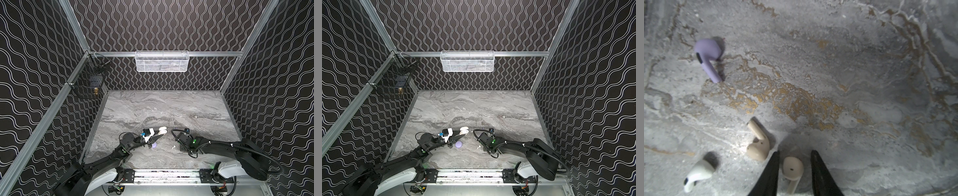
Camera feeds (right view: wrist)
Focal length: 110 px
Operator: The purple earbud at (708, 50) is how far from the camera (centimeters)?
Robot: 8.4 cm
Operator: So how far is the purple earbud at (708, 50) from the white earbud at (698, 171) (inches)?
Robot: 3.5 in
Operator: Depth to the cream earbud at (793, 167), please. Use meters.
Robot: 0.091 m
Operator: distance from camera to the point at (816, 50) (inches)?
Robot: 3.7 in
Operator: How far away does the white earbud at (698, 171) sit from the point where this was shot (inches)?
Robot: 3.4 in
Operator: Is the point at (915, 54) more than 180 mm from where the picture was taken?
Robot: no
